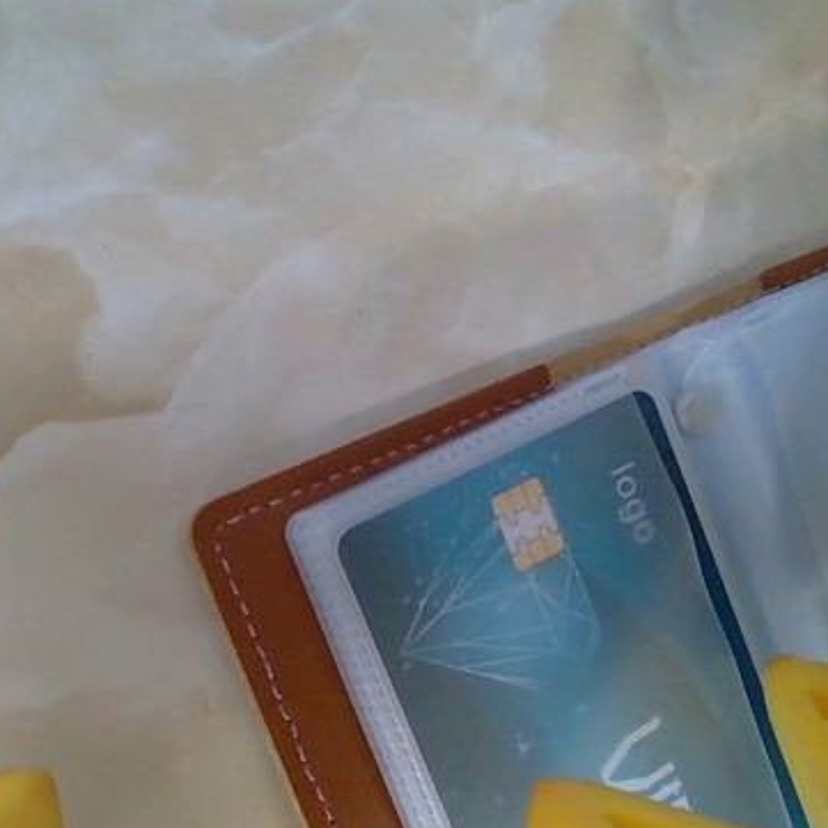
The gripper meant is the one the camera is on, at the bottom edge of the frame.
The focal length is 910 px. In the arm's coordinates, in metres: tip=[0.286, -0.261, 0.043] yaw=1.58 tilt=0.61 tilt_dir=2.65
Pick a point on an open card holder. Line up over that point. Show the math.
Open card holder: at (267, 645)
Going straight down, the gripper lands at: (224, 761)
Offset right in the image ≈ 0.003 m
Offset up in the image ≈ 0.016 m
Image right, in the arm's axes = (cos(yaw), sin(yaw)) = (cos(1.58), sin(1.58)) = (-0.009, 1.000)
Image up, in the arm's axes = (-sin(yaw), cos(yaw)) = (-1.000, -0.009)
Move = offset right * image right + offset up * image up = 0.003 * (-0.009, 1.000) + 0.016 * (-1.000, -0.009) = (-0.016, 0.003) m
Target = tip + move = (0.286, -0.261) + (-0.016, 0.003) = (0.270, -0.258) m
Distance to move = sqrt((-0.016)^2 + 0.003^2) = 0.016 m
Already lined up (within 0.02 m)? 0.016 < 0.02, so yes
